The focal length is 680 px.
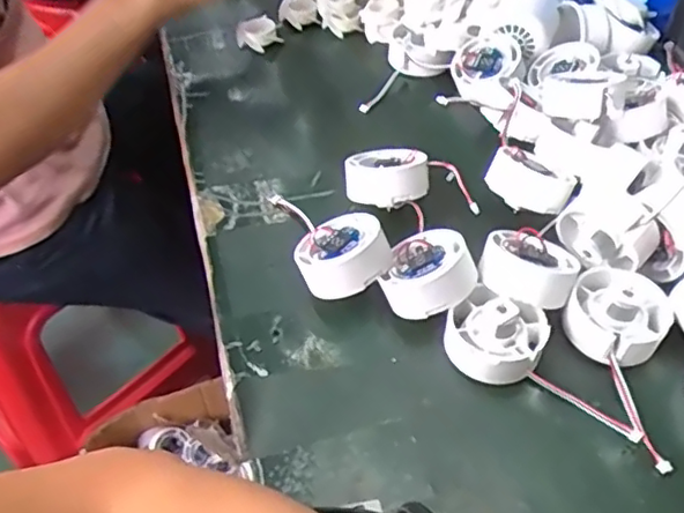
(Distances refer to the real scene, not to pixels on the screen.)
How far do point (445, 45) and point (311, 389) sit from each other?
1.097ft

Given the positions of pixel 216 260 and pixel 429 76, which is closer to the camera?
pixel 216 260

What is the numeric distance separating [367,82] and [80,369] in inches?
41.77

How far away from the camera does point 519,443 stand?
360 mm

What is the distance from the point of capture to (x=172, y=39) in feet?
2.057

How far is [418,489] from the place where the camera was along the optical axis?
13.30 inches

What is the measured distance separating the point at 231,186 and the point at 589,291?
25.6 centimetres

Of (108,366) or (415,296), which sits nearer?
(415,296)

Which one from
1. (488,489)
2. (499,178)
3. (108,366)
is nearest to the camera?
(488,489)

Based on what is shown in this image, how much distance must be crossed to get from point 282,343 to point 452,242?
11.5cm

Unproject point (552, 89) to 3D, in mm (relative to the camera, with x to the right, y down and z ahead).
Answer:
(153, -121, 492)

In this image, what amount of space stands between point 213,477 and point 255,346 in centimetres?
11.6

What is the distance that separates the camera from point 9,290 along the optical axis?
31.26 inches

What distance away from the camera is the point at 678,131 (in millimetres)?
473

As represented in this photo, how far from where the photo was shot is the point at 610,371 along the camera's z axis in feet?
1.224

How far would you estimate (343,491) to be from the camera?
1.102ft

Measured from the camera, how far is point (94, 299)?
840 mm

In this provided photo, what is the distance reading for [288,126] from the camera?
54.6cm

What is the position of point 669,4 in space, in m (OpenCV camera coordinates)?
(0.272, -0.209, 0.564)

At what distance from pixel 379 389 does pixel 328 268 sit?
74 millimetres

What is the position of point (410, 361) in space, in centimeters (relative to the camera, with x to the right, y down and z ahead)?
(3.9, 6.0, 38.9)

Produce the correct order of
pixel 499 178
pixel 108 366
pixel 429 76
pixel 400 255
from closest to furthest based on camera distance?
pixel 400 255 < pixel 499 178 < pixel 429 76 < pixel 108 366

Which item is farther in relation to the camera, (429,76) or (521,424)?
(429,76)
